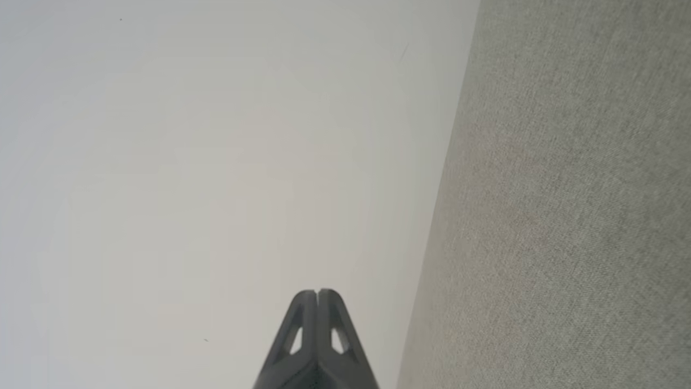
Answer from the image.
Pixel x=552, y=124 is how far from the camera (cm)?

About 21.4 cm

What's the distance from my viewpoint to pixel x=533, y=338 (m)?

About 0.217 m

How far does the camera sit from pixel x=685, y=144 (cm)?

About 14.0 cm

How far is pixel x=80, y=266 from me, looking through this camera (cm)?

About 51.9 cm

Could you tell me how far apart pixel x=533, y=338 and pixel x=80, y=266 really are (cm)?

About 55.9 cm

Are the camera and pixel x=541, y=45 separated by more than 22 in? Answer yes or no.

No

